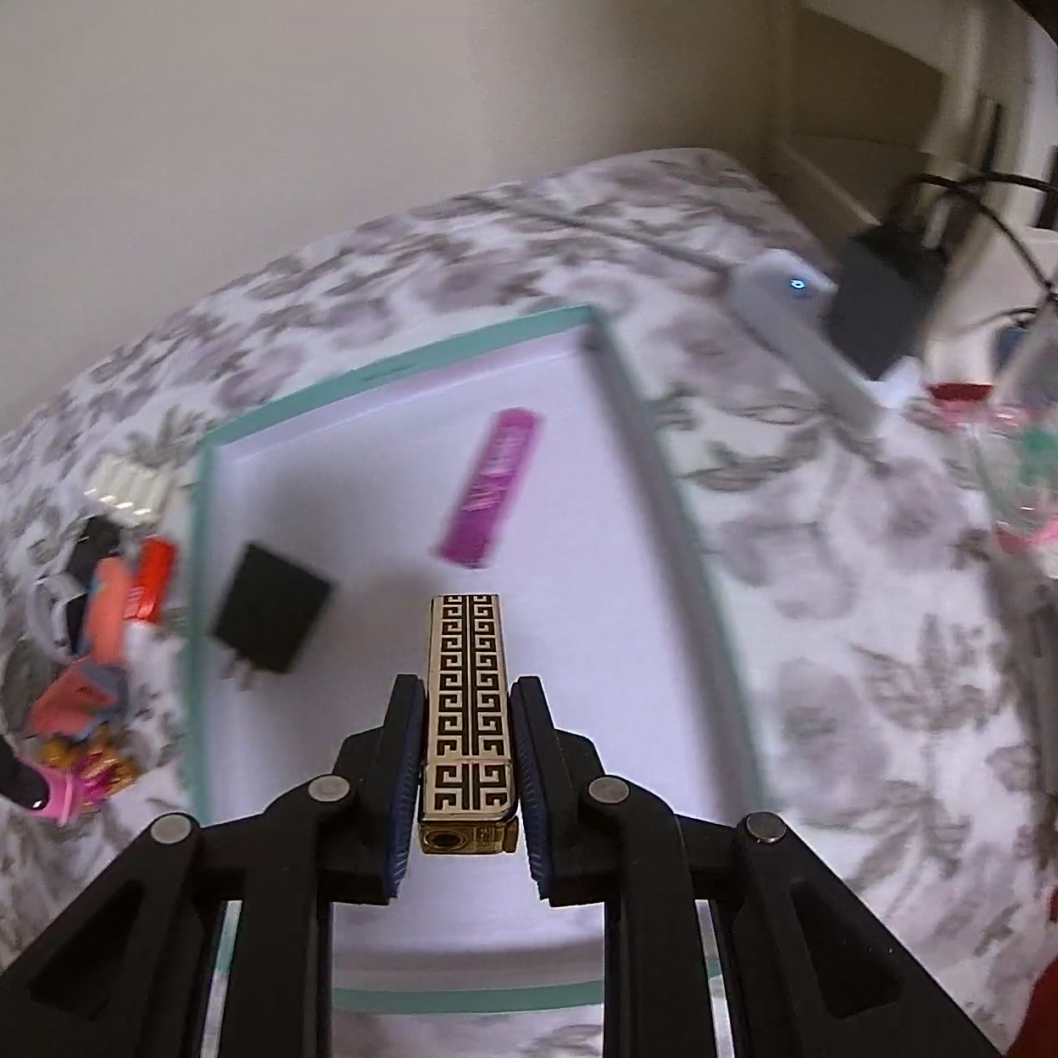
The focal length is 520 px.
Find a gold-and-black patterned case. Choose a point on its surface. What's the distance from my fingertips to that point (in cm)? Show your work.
Where the fingertips would meet: pixel (465, 697), depth ≈ 12.9 cm
Gold-and-black patterned case: pixel (468, 810), depth ≈ 8.8 cm
Ahead = object depth − fingertip depth = 8.8 − 12.9 = -4.1 cm
Right of the fingertips ≈ 0.0 cm
Down from the fingertips ≈ 1.1 cm
Distance = √(ahead² + right² + down²) = √((-4.1)² + 0.0² + 1.1²) = 4.2 cm
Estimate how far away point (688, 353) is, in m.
0.24
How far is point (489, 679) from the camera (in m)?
0.12
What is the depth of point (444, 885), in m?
0.18
